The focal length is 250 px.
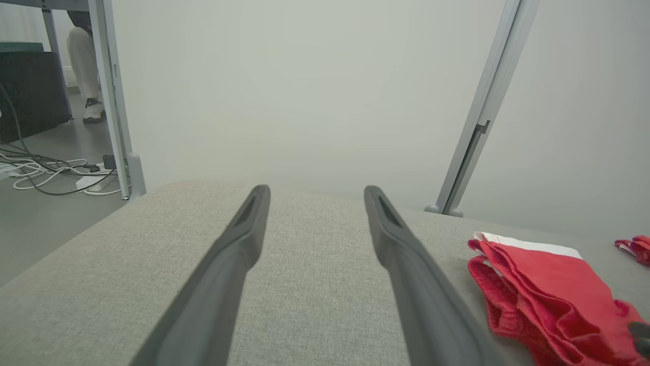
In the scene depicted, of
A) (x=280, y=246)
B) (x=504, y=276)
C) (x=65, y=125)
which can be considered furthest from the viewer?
(x=65, y=125)

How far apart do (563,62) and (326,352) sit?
777 mm

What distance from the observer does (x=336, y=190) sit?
773 millimetres

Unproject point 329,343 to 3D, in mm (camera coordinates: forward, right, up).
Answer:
(205, 4, -139)

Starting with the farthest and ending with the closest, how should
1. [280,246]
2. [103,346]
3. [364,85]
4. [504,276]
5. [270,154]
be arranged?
[270,154] → [364,85] → [280,246] → [504,276] → [103,346]

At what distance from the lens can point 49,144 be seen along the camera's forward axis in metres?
1.44

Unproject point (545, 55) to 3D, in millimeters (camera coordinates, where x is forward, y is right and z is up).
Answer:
(556, 513, 281)

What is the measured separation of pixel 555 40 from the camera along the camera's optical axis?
0.54 m

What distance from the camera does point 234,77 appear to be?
679mm

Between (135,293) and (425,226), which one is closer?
(135,293)

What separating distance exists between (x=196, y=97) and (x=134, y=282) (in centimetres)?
61.3

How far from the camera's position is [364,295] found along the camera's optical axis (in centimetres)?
25.2

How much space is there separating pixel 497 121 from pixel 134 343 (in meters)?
0.79

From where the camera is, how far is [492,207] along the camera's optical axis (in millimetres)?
729

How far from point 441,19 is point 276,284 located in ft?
2.11

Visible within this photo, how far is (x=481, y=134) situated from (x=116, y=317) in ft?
2.55

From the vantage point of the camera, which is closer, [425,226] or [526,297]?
[526,297]

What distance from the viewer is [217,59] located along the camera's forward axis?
0.67m

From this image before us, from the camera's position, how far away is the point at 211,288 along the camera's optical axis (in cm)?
6.1

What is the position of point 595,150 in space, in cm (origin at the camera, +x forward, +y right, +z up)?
(62.2, 71.1, 6.7)

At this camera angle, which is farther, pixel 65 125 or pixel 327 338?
pixel 65 125

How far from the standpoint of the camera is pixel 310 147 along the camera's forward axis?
732mm

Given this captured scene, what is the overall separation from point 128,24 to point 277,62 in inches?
16.96
